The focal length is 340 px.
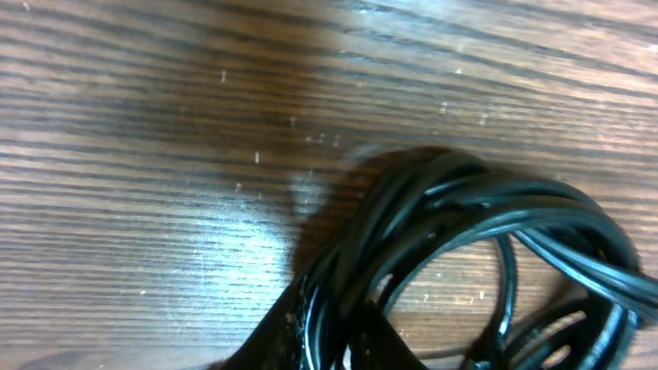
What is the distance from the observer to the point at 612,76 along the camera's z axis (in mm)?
93

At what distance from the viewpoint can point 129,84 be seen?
82 mm

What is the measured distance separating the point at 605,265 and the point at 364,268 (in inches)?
2.94

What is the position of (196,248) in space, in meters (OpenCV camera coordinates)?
(-0.042, 0.020, 0.104)

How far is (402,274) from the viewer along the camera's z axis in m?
0.096

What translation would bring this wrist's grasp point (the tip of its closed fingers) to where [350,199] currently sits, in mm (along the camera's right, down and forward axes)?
(7, -29, 7)

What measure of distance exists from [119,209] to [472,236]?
100 millimetres

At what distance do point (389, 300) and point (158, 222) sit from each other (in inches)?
2.85

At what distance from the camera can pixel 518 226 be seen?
9.2cm

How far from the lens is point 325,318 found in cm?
9.3

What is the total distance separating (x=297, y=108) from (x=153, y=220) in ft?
0.178

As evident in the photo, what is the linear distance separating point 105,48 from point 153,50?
0.011 metres

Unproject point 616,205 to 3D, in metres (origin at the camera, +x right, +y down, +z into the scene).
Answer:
(0.099, 0.007, 0.114)

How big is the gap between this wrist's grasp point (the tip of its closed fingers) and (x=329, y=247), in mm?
17

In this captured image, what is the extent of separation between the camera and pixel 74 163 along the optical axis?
0.089 metres

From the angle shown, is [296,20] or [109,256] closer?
[296,20]

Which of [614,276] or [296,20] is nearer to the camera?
[296,20]

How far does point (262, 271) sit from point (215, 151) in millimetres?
44

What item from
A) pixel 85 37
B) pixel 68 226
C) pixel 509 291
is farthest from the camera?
pixel 509 291

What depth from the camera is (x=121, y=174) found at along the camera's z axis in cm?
9.1

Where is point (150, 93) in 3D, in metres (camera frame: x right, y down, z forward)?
(-0.045, -0.023, 0.083)

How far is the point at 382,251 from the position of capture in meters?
0.092

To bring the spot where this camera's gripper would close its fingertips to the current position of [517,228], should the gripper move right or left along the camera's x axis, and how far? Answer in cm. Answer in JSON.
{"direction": "right", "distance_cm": 5.3}

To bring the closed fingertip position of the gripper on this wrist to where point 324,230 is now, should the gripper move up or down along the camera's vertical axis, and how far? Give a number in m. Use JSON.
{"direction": "up", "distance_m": 0.019}

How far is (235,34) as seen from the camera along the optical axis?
79mm

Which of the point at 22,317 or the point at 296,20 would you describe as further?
the point at 22,317

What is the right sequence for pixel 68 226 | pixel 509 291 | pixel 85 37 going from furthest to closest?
pixel 509 291
pixel 68 226
pixel 85 37
